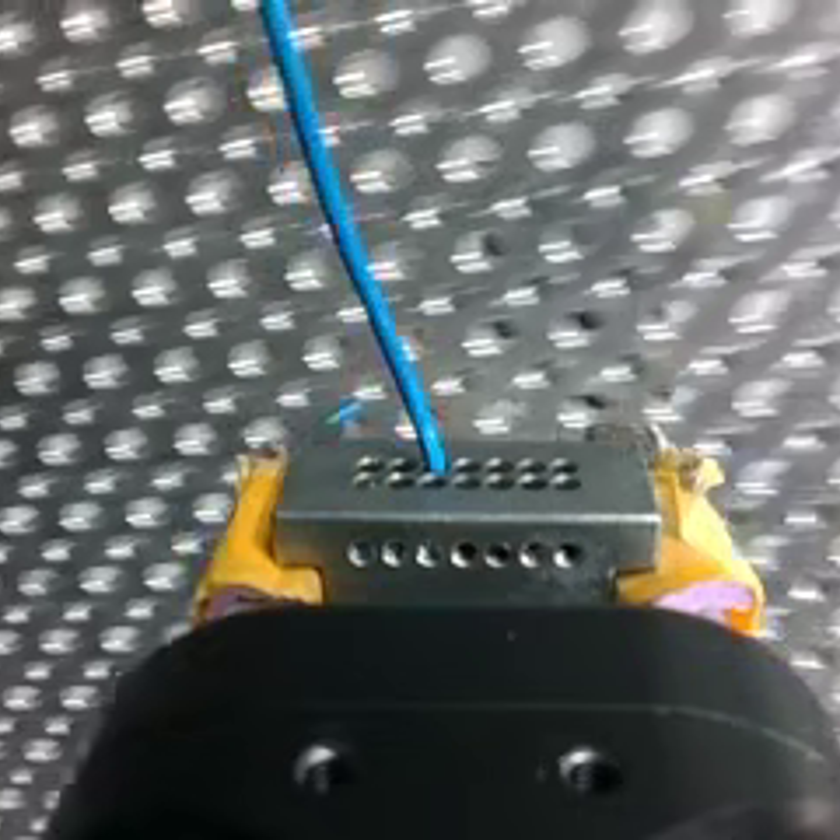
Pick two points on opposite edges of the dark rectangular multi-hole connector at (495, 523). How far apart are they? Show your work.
Physical size: about 4.3 cm
Opposite edges: (278, 523), (659, 523)
Size in pixels = 659 - 278 = 381 px
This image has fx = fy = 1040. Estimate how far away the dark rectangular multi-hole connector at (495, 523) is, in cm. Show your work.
Distance from the camera = focal length * physical size / size in pixels = 1040 * 4.3 / 381 = 11.7 cm
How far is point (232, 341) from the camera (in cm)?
25.7
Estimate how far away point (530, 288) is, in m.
0.24
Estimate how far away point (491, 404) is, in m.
0.25
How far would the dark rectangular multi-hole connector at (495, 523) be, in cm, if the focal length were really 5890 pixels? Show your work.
Distance from the camera = focal length * physical size / size in pixels = 5890 * 4.3 / 381 = 66.5 cm
